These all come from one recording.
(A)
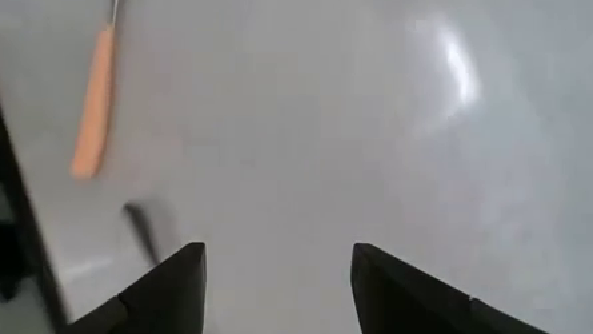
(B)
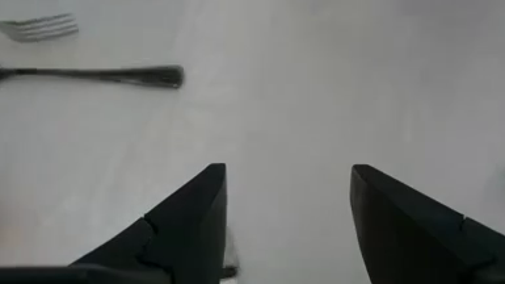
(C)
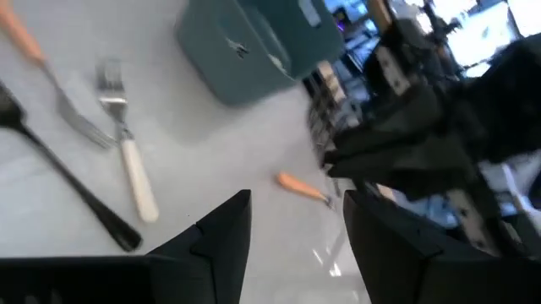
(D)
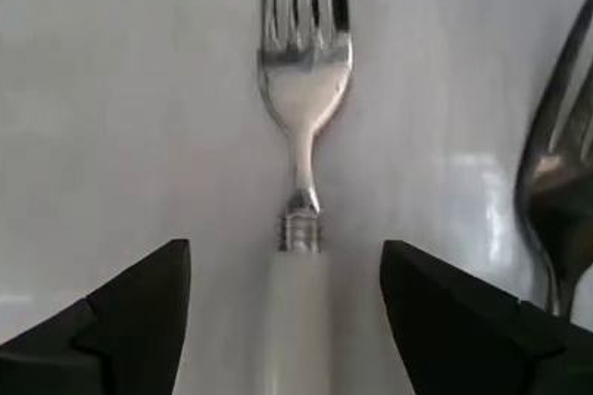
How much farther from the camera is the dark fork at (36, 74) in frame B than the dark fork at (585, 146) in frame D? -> 0.242 metres
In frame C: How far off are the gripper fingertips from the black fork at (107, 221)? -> 0.220 metres
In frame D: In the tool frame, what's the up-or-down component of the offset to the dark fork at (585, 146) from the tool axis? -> up 0.027 metres
